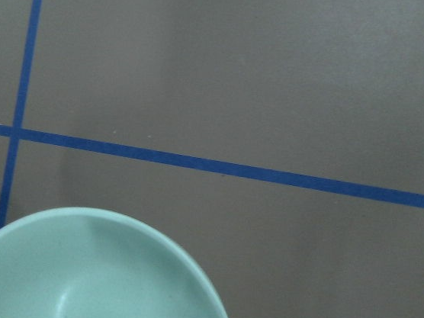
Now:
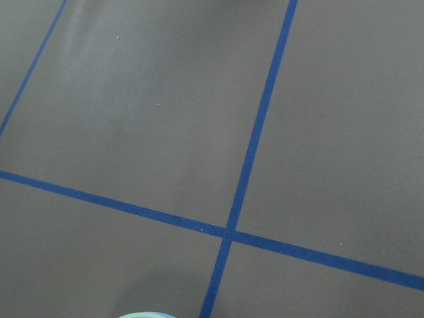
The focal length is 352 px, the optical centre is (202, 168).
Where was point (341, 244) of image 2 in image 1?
[114, 131]
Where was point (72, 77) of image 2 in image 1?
out of view
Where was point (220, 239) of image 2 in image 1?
[8, 138]
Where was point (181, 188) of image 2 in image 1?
out of view
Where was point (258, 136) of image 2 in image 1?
[36, 25]
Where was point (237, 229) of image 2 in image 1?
[23, 127]
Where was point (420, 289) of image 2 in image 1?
[175, 163]
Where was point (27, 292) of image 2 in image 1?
out of view
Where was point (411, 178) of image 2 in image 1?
[173, 61]
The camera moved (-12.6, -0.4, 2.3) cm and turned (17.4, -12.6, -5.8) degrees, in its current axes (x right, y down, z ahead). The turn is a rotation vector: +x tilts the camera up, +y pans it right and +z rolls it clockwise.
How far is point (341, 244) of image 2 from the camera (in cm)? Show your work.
Match in image 1: (114, 131)
Lens distortion: small
With the camera's turn undone = (114, 131) rotated by (-17.4, 12.6, 5.8) degrees = (192, 234)
Shift in x = 192 − 341 = -149 px
Pixels from centre = 192 − 202 = -10 px
Depth = (focal length × move right − pixels from centre × move ahead) ÷ shift = (352 × (-12.6) − (-10) × 2.3) ÷ (-149) = (-4435.2 − (-23)) ÷ (-149) = -4412.2 ÷ (-149) = 29.6 cm
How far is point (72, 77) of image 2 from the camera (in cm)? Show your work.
Match in image 1: out of view, so can't triangulate
Depth ≈ 51.2 cm
